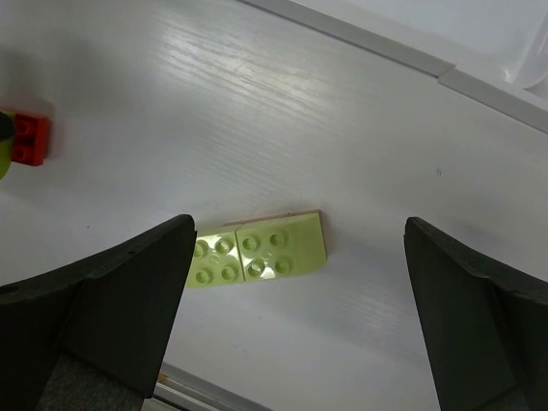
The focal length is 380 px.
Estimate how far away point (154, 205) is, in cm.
25.2
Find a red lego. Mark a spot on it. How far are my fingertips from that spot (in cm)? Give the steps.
Where the fingertips would meet: pixel (297, 225), depth ≈ 14.9 cm
Red lego: pixel (30, 141), depth ≈ 24.2 cm
Ahead = object depth - fingertip depth = 24.2 - 14.9 = 9.3 cm
Right of the fingertips ≈ -17.7 cm
Down from the fingertips ≈ -4.2 cm
Total distance = √(ahead² + right² + down²) = √(9.3² + (-17.7)² + (-4.2)²) = 20.4 cm
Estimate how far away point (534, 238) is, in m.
0.227
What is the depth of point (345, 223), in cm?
23.9
